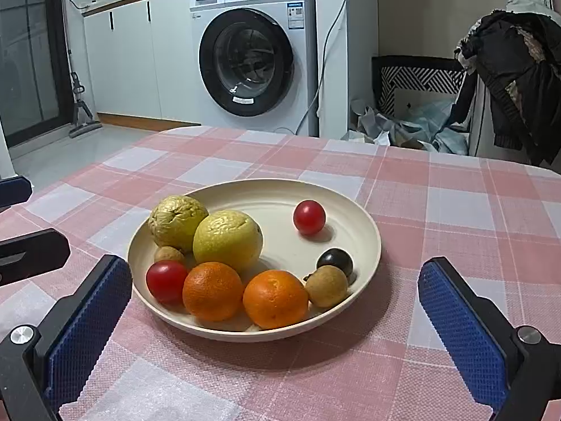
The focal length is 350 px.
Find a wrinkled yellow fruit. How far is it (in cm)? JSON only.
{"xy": [174, 221], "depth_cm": 26.2}
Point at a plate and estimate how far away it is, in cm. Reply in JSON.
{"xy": [269, 201], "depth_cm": 34.5}
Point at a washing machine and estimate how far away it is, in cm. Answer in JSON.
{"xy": [254, 23], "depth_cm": 135.1}
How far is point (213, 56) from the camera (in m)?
1.51
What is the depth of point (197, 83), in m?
1.67
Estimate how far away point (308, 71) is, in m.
1.35
